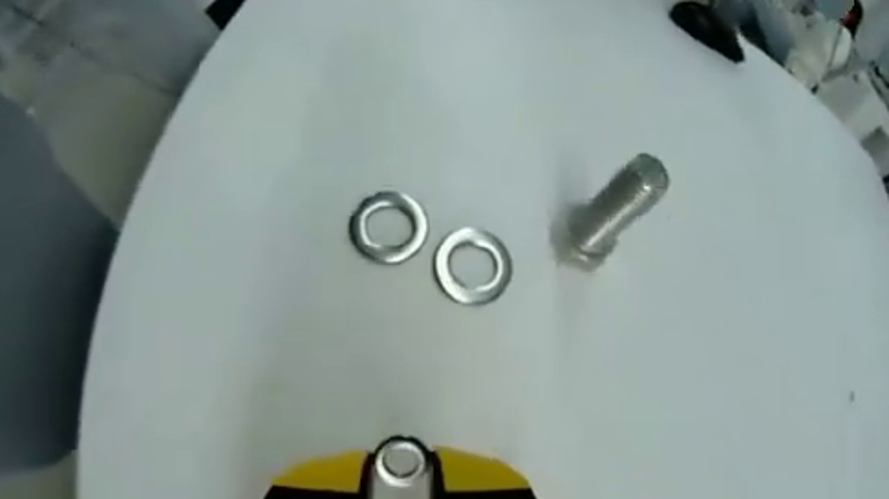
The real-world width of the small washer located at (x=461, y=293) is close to 3.5 cm.
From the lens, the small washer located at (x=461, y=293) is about 16.5 cm away.
